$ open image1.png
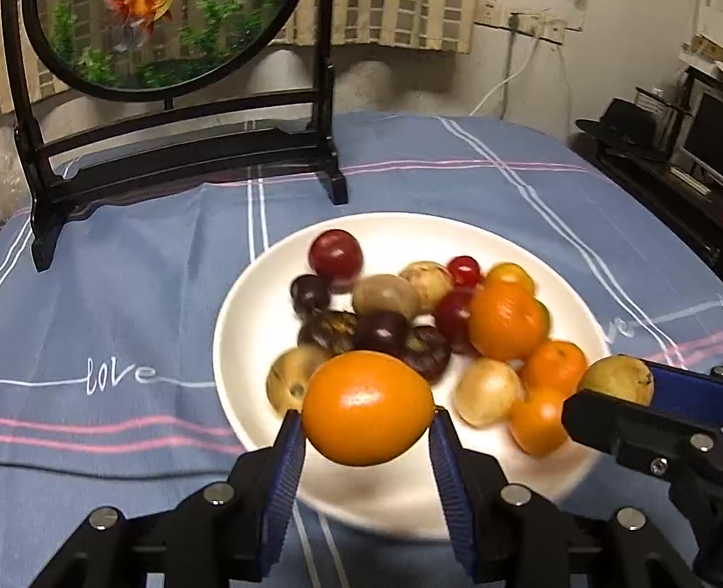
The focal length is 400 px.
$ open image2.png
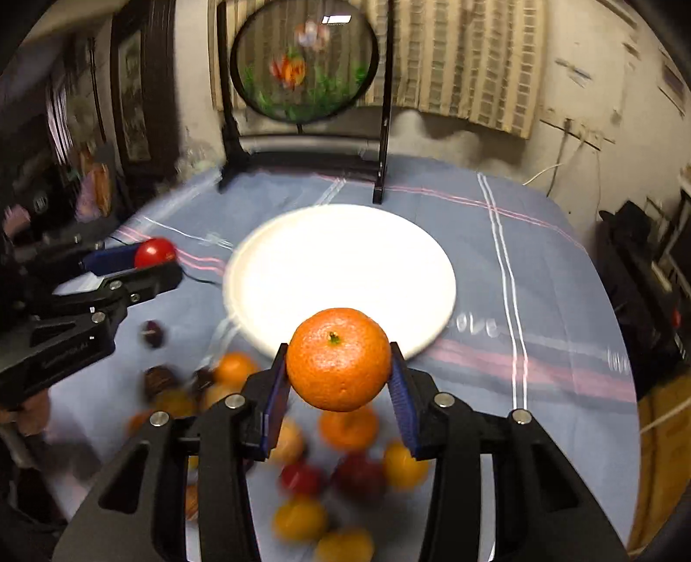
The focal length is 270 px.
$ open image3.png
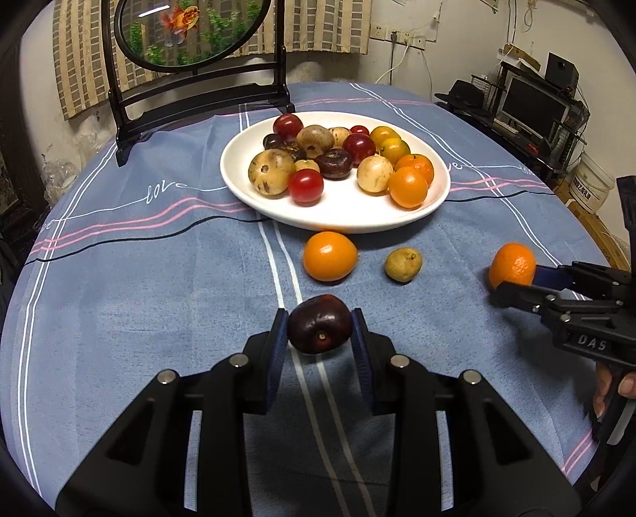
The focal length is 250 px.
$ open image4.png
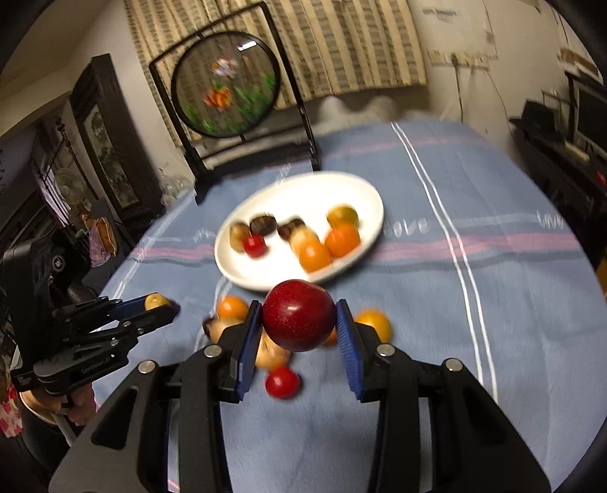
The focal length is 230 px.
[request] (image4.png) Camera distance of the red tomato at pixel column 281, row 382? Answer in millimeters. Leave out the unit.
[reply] 174
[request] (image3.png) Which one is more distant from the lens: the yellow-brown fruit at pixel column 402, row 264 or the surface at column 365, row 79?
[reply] surface at column 365, row 79
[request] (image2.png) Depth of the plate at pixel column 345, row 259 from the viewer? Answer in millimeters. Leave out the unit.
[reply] 341
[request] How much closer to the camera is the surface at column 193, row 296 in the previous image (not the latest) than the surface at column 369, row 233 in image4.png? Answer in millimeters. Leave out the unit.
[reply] 113
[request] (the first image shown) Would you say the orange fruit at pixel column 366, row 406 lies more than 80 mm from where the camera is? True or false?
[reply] True
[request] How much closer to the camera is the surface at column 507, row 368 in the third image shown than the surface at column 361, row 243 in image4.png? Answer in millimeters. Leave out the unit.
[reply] 145
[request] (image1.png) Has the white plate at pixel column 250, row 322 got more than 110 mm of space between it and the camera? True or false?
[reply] True
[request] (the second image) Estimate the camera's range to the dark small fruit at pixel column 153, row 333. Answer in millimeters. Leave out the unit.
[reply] 237
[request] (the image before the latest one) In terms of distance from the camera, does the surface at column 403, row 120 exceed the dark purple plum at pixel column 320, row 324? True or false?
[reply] True
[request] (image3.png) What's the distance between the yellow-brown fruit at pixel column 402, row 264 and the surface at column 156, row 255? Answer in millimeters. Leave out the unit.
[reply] 207
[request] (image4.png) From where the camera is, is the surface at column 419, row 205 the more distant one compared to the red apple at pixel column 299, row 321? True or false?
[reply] True
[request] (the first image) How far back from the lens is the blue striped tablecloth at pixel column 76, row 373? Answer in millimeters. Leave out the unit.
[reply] 224
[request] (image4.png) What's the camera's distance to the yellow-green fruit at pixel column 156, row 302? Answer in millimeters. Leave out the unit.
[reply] 182
